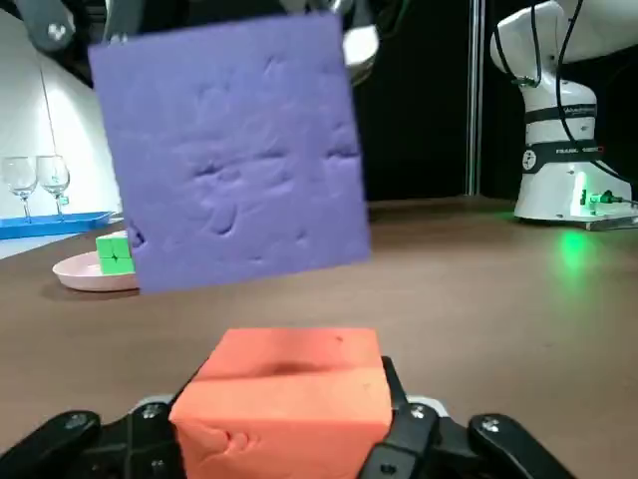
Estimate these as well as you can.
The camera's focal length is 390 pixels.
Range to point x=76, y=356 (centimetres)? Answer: 27.5 centimetres
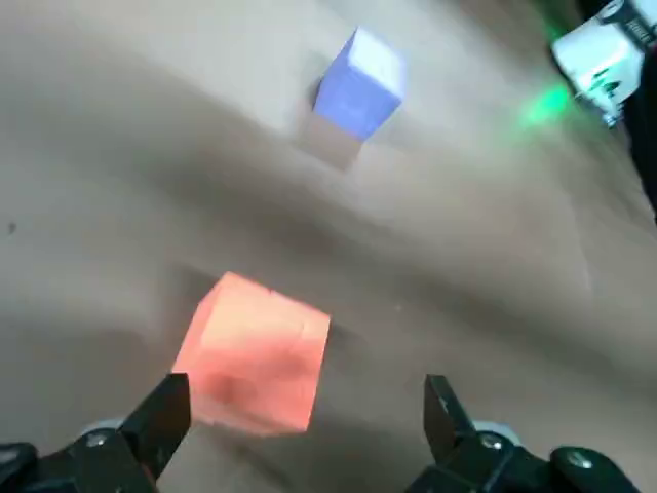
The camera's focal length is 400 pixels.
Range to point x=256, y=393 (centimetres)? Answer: 18.3 centimetres
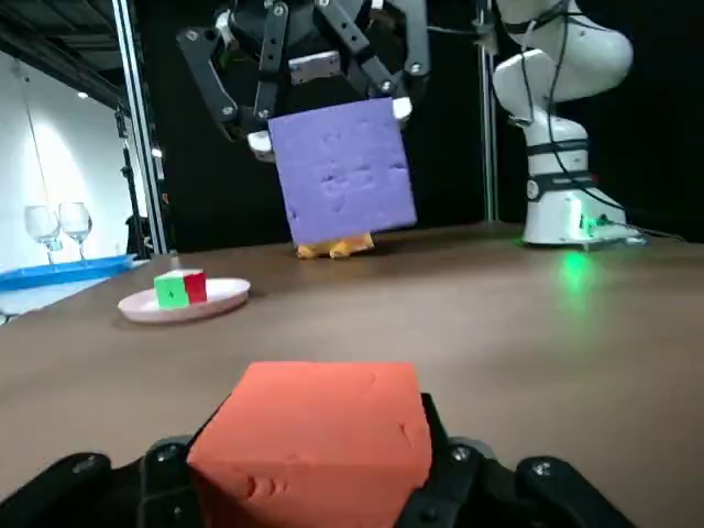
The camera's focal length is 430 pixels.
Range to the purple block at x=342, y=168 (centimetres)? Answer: 27.9 centimetres
